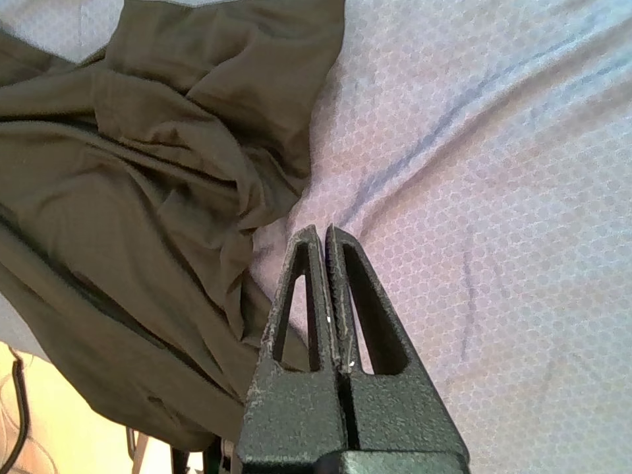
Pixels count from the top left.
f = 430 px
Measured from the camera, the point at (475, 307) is 29.0 cm away.
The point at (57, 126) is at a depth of 33.1 cm.
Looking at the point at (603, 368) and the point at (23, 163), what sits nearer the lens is the point at (603, 368).
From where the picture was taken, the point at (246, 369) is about 32.4 cm away.
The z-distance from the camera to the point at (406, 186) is 28.8 cm.
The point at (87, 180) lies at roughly 34.8 cm from the camera.
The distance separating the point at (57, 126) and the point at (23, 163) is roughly 5.7 cm.
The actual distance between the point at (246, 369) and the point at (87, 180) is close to 20.7 cm.
